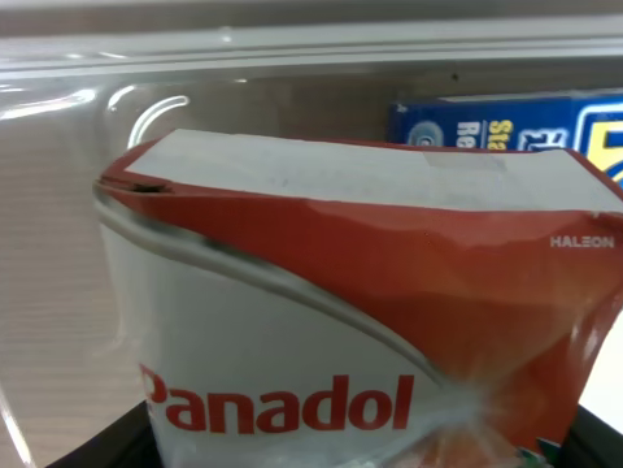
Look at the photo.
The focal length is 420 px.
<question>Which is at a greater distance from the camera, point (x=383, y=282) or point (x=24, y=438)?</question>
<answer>Point (x=24, y=438), it's more distant.</answer>
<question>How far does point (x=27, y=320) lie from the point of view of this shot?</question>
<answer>I'd estimate 17.5 centimeters.</answer>
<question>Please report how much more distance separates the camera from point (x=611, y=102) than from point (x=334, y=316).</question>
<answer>Around 4.7 centimeters, I think.</answer>
